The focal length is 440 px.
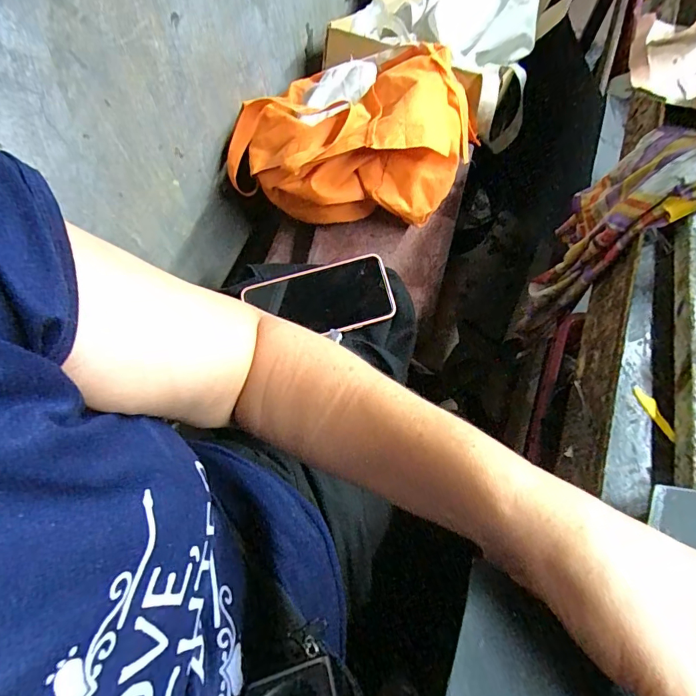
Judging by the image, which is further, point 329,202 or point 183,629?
point 329,202

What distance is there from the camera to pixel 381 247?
1.891ft

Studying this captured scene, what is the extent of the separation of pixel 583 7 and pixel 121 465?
2.10 m

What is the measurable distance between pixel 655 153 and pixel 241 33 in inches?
19.41

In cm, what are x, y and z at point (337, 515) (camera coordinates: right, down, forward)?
(-1.0, 15.6, 41.1)

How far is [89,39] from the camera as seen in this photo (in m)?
0.38

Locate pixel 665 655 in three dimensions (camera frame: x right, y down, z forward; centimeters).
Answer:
(10.1, 9.8, 14.0)

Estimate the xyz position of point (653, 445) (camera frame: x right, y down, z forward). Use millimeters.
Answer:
(201, 64, 291)

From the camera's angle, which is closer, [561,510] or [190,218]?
[561,510]

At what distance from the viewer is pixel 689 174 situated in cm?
34.5

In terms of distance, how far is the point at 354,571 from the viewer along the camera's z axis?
394 millimetres

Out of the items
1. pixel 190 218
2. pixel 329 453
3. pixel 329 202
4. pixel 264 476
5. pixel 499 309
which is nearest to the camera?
pixel 329 453

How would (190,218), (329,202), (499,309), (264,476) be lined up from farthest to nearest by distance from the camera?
(499,309)
(190,218)
(329,202)
(264,476)

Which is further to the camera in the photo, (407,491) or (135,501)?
(407,491)

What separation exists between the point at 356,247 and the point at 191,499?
1.393ft

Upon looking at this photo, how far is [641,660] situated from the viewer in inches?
5.58

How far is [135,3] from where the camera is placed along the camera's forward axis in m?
0.43

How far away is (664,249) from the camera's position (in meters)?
0.35

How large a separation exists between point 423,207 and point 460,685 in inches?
18.46

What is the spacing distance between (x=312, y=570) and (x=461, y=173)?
488 mm

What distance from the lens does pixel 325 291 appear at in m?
0.50

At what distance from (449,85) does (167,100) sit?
316mm

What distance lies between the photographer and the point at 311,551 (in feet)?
1.19
